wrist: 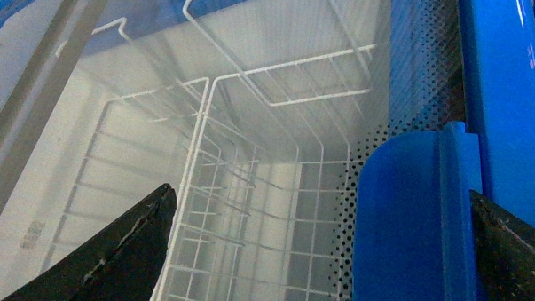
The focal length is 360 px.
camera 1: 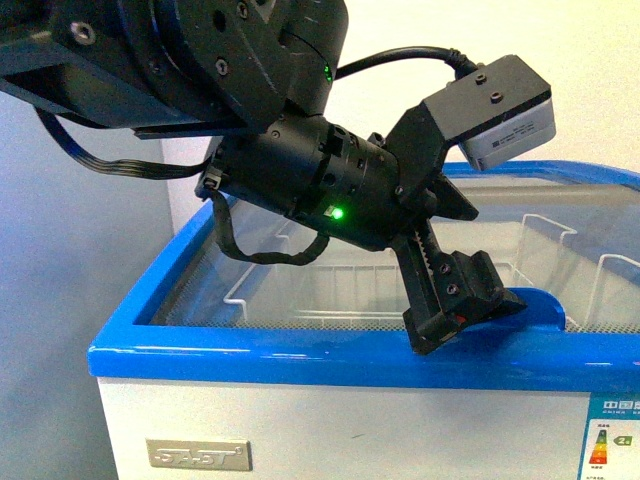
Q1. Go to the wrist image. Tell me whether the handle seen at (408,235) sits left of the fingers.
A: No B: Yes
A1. A

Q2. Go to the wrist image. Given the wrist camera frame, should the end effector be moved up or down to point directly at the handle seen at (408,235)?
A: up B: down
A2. B

